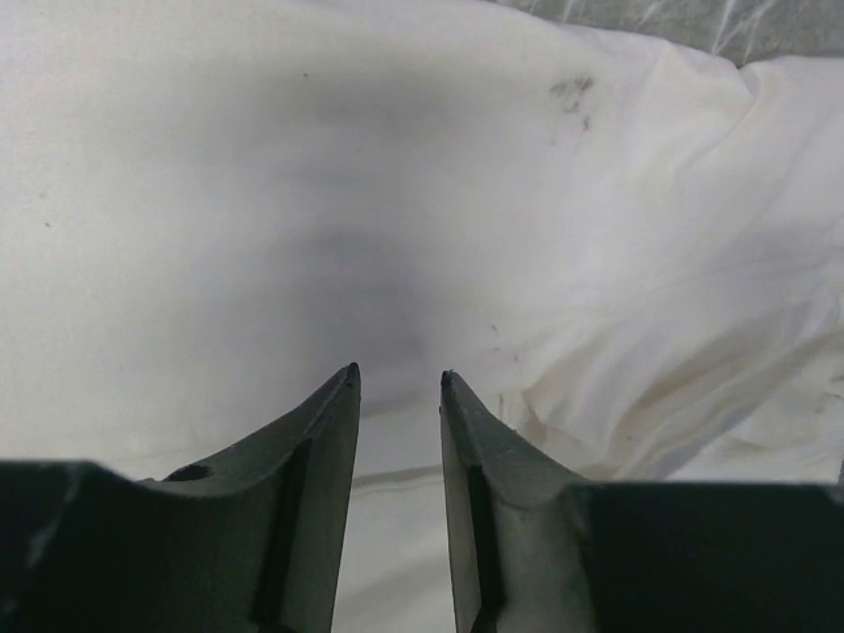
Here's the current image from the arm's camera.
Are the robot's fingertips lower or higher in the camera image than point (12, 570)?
higher
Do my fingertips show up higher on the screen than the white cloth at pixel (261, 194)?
no
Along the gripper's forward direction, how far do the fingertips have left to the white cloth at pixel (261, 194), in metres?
0.039
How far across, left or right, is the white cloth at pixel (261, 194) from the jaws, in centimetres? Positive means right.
-4.0
